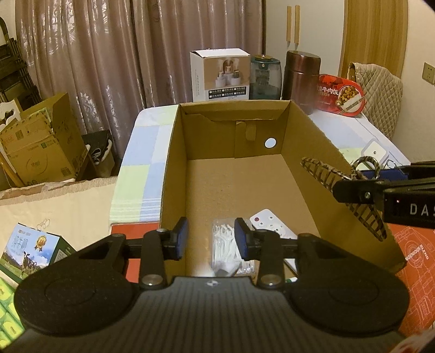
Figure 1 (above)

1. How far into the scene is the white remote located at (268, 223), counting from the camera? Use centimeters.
From the look of it, the white remote located at (268, 223) is 28.9 centimetres from the camera.
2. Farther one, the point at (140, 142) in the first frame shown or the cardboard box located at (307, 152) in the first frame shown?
Depth comparison of the point at (140, 142) in the first frame shown and the cardboard box located at (307, 152) in the first frame shown: the farther is the point at (140, 142) in the first frame shown.
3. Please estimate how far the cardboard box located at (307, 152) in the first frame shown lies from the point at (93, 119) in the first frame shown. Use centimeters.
In the real scene, the cardboard box located at (307, 152) in the first frame shown and the point at (93, 119) in the first frame shown are separated by 161.1 centimetres, point to point.
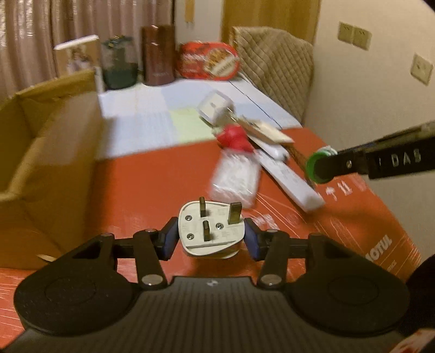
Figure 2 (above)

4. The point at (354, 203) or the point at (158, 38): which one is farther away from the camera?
Comparing the point at (354, 203) with the point at (158, 38), the object at greater depth is the point at (158, 38).
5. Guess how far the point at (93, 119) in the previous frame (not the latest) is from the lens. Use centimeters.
The camera sees the point at (93, 119) in the previous frame (not the latest) at a depth of 139.8 centimetres.
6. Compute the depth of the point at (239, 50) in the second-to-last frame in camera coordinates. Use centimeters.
The camera depth at the point at (239, 50) in the second-to-last frame is 49.3 centimetres.
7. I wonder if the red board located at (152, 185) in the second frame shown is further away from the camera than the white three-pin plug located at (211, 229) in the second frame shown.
Yes
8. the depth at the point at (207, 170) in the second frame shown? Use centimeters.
The point at (207, 170) in the second frame shown lies at roughly 31.0 centimetres from the camera.
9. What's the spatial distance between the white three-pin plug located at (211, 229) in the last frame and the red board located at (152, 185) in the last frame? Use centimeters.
The vector from the white three-pin plug located at (211, 229) in the last frame to the red board located at (152, 185) in the last frame has a length of 17.1 centimetres.
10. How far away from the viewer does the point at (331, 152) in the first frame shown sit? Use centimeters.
From where the picture was taken, the point at (331, 152) in the first frame shown is about 24.0 centimetres away.
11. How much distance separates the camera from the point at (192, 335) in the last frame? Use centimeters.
The point at (192, 335) in the last frame lies at roughly 3.8 centimetres from the camera.
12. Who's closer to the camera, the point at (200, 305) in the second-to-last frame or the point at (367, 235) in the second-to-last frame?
Looking at the point at (200, 305) in the second-to-last frame and the point at (367, 235) in the second-to-last frame, what sits nearer the lens is the point at (200, 305) in the second-to-last frame.
